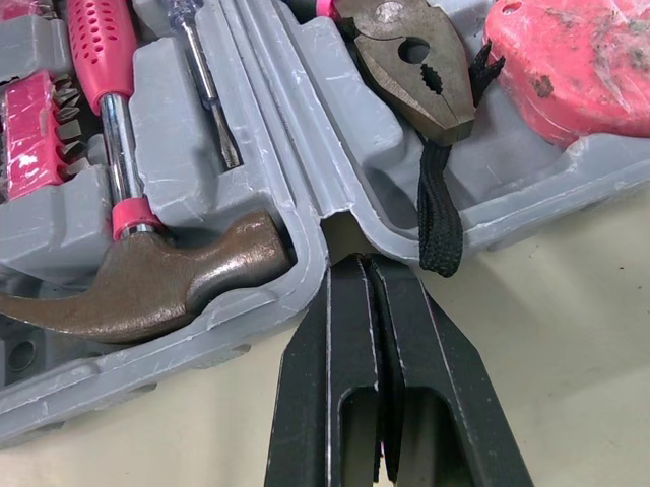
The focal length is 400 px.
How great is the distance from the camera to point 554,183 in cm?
8.9

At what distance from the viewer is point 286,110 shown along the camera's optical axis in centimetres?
10.8

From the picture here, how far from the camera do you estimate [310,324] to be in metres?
0.07

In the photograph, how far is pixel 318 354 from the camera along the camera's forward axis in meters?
0.06

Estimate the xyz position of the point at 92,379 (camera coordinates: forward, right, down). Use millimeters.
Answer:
(97, -57, 34)

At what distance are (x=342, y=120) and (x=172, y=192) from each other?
50 mm

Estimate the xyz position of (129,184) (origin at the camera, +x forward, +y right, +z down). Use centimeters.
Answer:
(11.4, -5.7, -1.7)

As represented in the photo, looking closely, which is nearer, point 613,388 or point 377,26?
point 613,388

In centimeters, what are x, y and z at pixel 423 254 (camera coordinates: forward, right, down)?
(8.6, 2.1, 0.3)

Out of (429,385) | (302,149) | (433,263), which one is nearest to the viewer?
(429,385)

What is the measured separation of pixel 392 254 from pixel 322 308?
24mm

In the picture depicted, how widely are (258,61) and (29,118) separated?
0.08 m

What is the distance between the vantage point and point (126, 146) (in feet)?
0.39

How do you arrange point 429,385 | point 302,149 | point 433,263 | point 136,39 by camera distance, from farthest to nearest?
point 136,39 → point 302,149 → point 433,263 → point 429,385

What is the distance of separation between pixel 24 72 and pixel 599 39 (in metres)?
0.17

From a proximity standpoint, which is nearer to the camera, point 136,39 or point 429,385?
point 429,385

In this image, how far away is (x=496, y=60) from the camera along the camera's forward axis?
107mm

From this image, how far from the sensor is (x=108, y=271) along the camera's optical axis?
103 millimetres

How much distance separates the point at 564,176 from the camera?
89mm

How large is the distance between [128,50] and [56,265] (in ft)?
0.25

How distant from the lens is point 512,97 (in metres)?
0.11
